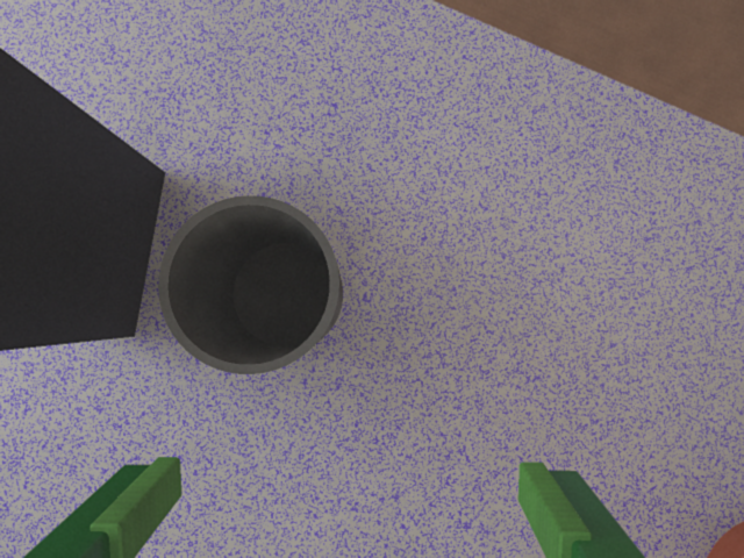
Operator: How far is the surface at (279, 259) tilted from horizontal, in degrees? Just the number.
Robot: 0
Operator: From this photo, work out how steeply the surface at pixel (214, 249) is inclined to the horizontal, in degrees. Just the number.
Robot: 90
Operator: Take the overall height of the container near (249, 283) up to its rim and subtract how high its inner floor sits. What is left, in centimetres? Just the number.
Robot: 9
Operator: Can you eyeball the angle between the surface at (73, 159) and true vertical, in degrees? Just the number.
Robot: 0
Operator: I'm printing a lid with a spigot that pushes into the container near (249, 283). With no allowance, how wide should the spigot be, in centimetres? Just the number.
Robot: 6
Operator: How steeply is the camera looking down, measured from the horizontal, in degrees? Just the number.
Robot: 85
